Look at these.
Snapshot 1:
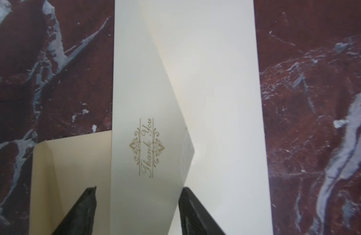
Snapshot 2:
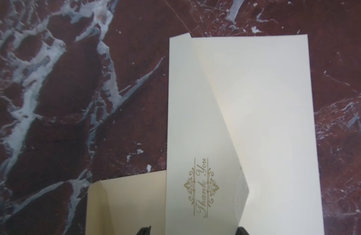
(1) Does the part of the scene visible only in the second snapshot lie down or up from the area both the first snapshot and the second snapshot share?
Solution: up
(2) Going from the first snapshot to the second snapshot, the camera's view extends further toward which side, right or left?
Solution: left
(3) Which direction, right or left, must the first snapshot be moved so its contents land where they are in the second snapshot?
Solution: right
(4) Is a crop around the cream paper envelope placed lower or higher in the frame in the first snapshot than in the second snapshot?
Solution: higher
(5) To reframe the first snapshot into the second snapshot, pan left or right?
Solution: left
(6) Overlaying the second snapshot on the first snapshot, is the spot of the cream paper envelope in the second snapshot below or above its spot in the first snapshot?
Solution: below
